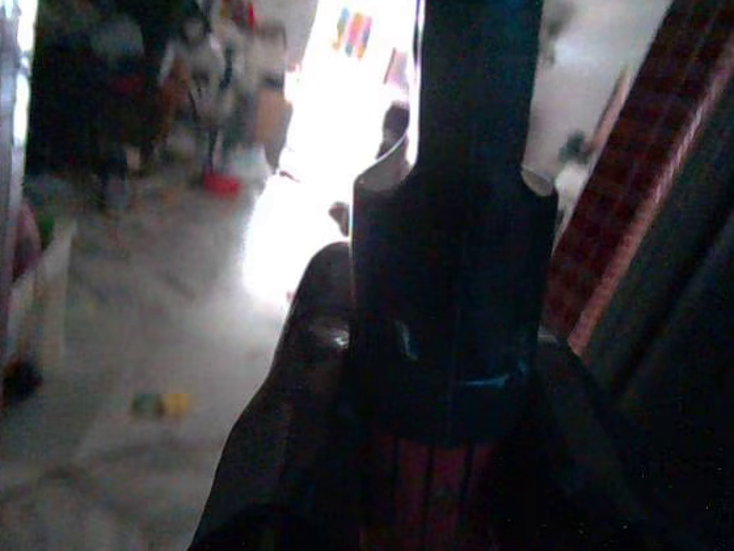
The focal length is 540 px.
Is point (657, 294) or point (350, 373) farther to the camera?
point (657, 294)

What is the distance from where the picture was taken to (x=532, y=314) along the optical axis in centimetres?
6.4

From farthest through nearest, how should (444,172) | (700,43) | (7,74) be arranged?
(700,43) → (7,74) → (444,172)

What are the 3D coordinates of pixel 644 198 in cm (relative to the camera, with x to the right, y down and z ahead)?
(43.7, -12.1, 83.6)

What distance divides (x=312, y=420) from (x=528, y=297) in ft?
0.095

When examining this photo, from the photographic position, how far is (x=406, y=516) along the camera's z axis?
0.072m

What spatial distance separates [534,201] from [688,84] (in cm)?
91.3

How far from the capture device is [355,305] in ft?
0.214

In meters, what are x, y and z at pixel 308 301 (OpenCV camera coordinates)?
(-0.009, 0.004, 0.080)

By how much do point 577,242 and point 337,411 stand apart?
96.6 centimetres

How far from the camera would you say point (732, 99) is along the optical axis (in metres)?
0.771

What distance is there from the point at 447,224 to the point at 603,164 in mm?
985

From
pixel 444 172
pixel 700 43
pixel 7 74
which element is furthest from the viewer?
pixel 700 43

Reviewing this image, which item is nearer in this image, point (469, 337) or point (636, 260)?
point (469, 337)

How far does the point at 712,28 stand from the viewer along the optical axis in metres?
0.772

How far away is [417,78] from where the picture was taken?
6.1cm

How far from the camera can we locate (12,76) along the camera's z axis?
646 millimetres

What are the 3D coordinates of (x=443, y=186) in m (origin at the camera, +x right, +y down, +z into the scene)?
(0.008, -0.010, 0.058)

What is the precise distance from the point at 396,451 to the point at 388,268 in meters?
0.024

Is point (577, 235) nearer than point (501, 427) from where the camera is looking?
No

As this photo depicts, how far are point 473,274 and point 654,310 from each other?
950mm

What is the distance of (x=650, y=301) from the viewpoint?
0.877 meters

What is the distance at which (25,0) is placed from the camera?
654 mm
